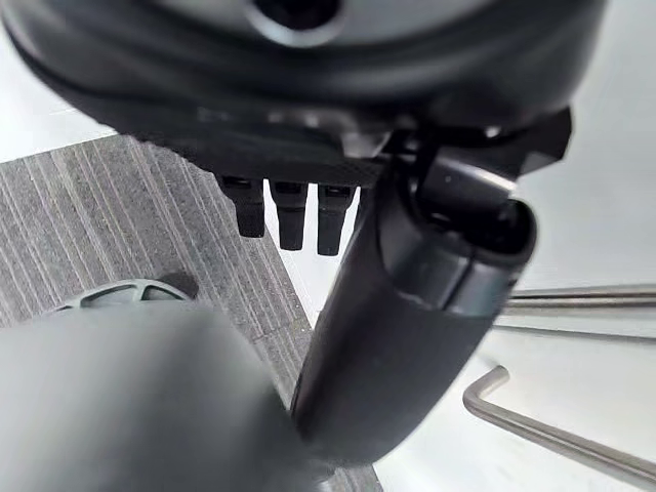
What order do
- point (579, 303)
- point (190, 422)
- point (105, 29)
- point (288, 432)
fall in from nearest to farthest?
point (105, 29) < point (288, 432) < point (190, 422) < point (579, 303)

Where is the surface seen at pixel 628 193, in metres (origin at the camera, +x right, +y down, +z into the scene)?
(0.112, -0.026, 0.122)

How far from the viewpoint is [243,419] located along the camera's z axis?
81mm

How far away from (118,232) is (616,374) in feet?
2.10

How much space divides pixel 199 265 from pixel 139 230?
0.366 ft

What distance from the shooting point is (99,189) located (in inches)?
20.39

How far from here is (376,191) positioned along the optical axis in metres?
0.07

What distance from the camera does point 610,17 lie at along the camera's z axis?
0.345 feet

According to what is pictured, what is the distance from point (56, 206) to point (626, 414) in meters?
0.72

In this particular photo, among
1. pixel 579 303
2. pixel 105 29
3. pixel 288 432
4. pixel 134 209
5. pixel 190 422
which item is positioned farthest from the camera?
pixel 134 209

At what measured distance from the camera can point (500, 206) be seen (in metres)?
0.06

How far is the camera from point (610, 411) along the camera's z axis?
16.5 cm

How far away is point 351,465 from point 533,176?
14.9cm

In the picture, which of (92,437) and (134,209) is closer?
(92,437)

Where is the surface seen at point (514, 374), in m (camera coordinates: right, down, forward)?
(0.122, 0.083, 0.223)

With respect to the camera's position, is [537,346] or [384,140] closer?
[384,140]

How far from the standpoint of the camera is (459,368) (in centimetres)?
7.0

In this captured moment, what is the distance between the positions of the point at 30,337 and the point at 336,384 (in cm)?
11.0

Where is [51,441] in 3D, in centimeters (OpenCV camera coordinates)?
(-9.7, 6.1, 10.2)

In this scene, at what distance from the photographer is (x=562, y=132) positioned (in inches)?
2.38

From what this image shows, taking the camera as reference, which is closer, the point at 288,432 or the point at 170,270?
the point at 288,432

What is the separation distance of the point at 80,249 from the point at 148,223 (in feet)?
0.36

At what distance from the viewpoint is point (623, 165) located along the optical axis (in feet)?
0.40
